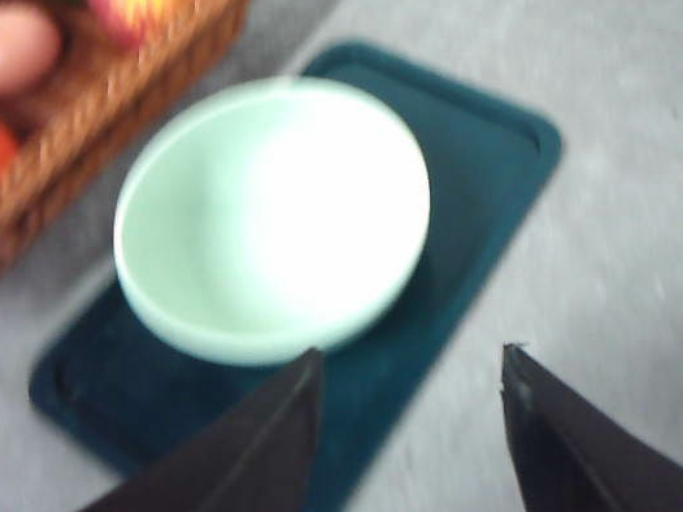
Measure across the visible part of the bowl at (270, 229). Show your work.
Actual span ≈ 12.8 cm
Edge pixels: (115, 233), (428, 209)
Apparent span = √((428 - 115)² + (233 - 209)²) = 314 px
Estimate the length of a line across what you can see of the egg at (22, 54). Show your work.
Actual span ≈ 5.2 cm
Edge pixels: (22, 3), (22, 91)
Apparent span = 91 - 3 = 88 px
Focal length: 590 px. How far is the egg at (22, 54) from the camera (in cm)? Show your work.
Depth = focal length · actual span / apparent span = 590 · 5.2 / 88 = 34.9 cm
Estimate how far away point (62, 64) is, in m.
0.360
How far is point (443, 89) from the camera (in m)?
0.342
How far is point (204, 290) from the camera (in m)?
0.272
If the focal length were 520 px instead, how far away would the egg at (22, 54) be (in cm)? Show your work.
Depth = focal length · actual span / apparent span = 520 · 5.2 / 88 = 30.7 cm
